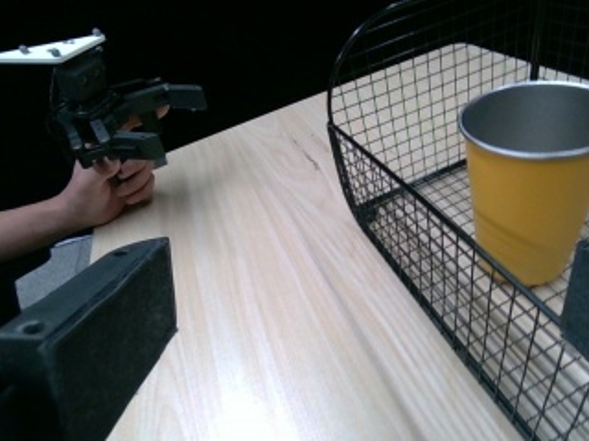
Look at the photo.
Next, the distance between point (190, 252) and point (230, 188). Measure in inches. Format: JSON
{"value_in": 4.1}

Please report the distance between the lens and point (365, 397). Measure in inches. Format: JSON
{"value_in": 9.6}

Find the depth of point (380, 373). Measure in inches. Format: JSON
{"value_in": 9.9}

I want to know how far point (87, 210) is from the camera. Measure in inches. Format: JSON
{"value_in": 17.6}

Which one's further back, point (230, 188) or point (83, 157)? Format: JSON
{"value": "point (230, 188)"}

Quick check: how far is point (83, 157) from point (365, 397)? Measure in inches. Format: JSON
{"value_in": 11.9}

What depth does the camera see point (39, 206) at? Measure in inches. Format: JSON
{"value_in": 17.9}

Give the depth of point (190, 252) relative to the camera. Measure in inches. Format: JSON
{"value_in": 15.8}

